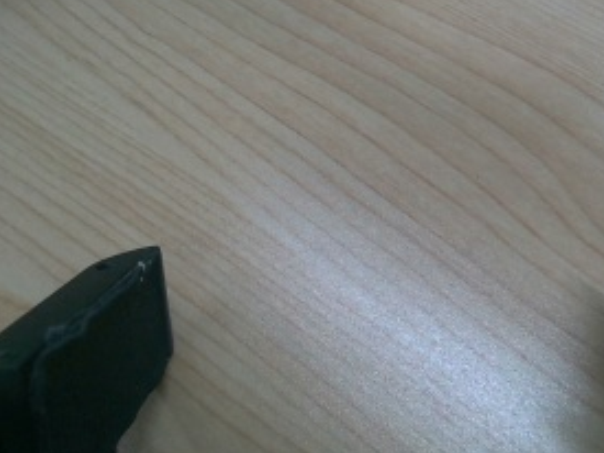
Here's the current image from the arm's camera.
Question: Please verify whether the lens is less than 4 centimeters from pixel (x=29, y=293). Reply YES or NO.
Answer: NO

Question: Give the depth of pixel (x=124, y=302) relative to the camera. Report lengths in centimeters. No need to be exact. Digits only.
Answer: 7

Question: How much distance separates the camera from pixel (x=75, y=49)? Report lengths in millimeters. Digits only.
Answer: 146

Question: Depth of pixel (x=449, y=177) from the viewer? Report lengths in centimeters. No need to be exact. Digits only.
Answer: 11

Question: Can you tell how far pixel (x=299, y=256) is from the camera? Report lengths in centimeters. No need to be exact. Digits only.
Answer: 11

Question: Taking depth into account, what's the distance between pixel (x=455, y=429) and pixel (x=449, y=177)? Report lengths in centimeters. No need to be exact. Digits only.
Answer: 6

